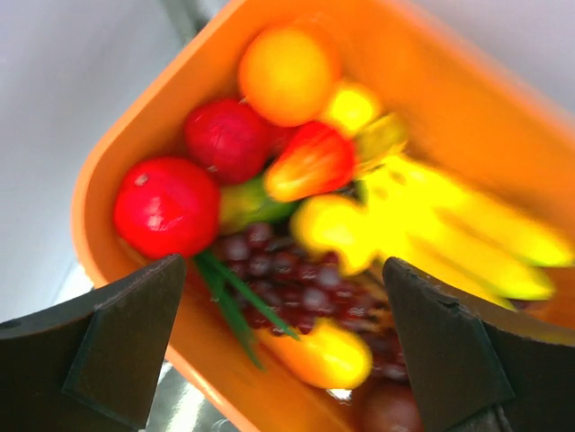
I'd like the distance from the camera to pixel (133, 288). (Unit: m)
Depth: 0.100 m.
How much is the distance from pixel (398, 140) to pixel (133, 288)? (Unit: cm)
It comes to 27.8 cm.
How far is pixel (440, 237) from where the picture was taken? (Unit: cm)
30.4 cm from the camera.
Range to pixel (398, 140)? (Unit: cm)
The camera is 31.9 cm from pixel (398, 140).
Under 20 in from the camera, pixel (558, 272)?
yep
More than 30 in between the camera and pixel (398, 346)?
nope
